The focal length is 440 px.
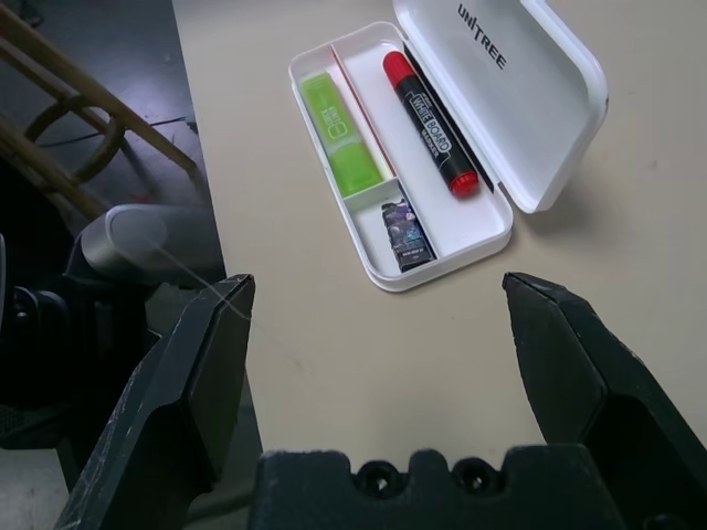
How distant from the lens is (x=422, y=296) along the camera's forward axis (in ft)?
0.797

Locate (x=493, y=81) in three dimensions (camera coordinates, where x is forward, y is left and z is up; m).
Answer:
(0.229, -0.078, 0.097)

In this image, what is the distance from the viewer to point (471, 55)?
242mm

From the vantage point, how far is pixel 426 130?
0.868ft

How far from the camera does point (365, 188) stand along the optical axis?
266 millimetres

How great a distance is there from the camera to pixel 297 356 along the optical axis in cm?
24.4

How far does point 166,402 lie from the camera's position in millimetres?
75

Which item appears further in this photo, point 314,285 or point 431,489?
point 314,285

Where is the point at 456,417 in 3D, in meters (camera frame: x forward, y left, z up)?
(0.214, -0.055, -0.076)

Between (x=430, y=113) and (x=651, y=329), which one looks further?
(x=430, y=113)

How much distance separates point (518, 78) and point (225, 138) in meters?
0.210

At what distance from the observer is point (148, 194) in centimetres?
128.9

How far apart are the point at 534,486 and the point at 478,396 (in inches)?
6.54

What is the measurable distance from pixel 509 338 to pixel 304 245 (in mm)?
131

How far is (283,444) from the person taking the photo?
0.226 metres

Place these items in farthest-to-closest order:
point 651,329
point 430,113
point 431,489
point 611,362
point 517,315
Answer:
1. point 430,113
2. point 651,329
3. point 517,315
4. point 611,362
5. point 431,489

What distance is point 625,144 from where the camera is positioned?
25.3 centimetres

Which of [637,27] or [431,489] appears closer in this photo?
[431,489]

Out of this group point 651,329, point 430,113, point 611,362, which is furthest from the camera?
point 430,113

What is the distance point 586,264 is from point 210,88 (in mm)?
303

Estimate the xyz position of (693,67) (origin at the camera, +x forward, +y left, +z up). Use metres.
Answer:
(0.263, -0.212, 0.120)
